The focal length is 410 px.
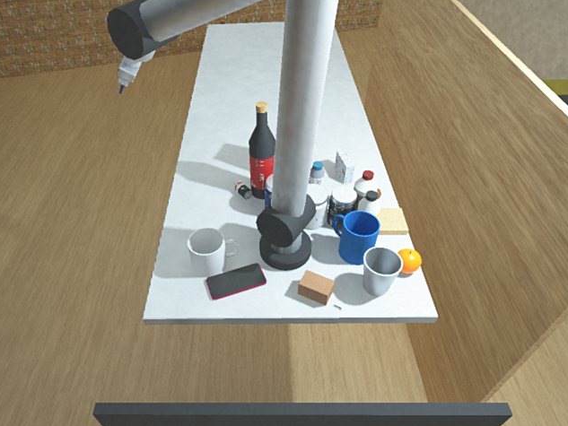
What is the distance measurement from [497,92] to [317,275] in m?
0.73

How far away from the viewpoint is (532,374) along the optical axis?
6.021 feet

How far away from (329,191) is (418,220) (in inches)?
26.74

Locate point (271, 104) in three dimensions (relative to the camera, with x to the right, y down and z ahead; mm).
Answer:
(-52, -434, 1647)

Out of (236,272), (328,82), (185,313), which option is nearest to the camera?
(185,313)

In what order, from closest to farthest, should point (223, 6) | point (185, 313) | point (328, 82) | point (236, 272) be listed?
point (223, 6) → point (185, 313) → point (236, 272) → point (328, 82)

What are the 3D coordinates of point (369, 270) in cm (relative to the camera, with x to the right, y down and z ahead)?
(19.1, 13.0, 94.8)

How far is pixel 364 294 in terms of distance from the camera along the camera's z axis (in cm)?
101.4

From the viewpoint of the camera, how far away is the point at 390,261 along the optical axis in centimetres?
100.2

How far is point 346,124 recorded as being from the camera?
1.55 metres

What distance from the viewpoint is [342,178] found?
4.279 feet

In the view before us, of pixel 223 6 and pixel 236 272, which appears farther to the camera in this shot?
pixel 236 272

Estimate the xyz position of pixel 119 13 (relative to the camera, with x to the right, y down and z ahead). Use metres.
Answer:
(-0.329, -0.401, 0.797)

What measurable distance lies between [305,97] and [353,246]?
1.430 ft

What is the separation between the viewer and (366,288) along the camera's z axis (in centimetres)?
100.9

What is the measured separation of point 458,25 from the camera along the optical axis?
4.636ft

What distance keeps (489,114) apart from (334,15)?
2.563 ft

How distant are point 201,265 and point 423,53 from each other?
1.29 meters

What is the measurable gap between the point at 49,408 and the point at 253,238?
126.8cm

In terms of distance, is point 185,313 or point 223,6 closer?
point 223,6

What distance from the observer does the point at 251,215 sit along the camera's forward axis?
3.928ft

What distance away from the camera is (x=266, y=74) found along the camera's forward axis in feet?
6.00
